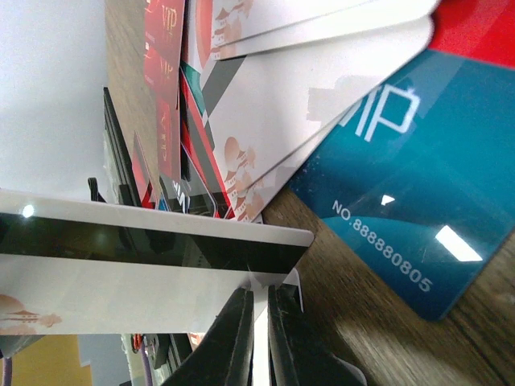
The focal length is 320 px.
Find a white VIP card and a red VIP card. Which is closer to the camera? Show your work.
White VIP card: pixel (380, 14), depth: about 5.4 cm
Red VIP card: pixel (166, 118), depth: about 18.2 cm
Comparison: 5.4 < 18.2
Closer to the camera: white VIP card
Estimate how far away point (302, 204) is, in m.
0.09
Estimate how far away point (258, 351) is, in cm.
11.0
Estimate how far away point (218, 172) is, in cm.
13.0
